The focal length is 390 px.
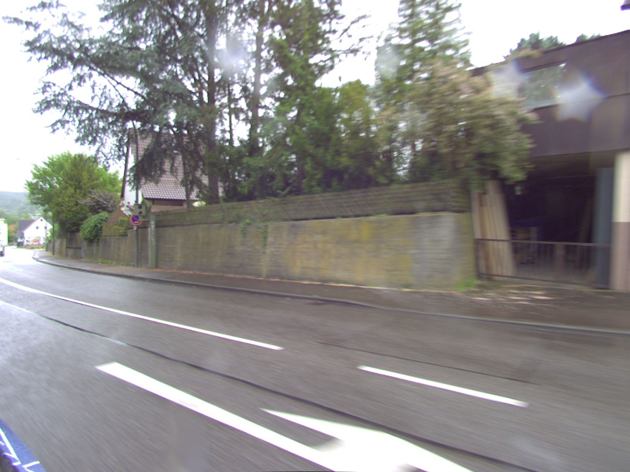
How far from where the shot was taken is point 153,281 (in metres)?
14.9

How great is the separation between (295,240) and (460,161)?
559 cm

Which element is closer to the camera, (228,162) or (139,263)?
(228,162)

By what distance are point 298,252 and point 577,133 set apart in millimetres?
8228

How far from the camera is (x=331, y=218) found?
12241mm

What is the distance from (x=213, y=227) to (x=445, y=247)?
971 centimetres

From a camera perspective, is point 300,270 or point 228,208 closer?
point 300,270

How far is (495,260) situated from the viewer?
11179 millimetres

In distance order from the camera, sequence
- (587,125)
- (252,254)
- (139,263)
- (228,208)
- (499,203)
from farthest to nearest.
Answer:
(139,263)
(228,208)
(252,254)
(499,203)
(587,125)

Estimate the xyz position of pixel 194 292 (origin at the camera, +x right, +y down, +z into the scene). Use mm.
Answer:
(-3591, 1644, 11683)

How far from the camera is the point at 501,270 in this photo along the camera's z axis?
1120 centimetres

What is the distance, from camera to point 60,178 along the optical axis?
3292 cm

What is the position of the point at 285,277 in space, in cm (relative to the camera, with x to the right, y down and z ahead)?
(-100, 136, 1329)

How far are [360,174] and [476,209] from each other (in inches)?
140

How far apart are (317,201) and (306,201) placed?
1.35ft

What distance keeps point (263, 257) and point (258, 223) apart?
4.04 feet

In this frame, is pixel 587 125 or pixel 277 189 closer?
pixel 587 125

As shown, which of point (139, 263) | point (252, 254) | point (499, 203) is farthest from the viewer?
point (139, 263)

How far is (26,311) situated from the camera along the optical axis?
8424 mm

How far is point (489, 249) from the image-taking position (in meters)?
11.2

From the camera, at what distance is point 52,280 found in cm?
1541

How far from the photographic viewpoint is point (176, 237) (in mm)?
18095

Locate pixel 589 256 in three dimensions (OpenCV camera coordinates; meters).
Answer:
(8.78, 0.64, 12.67)
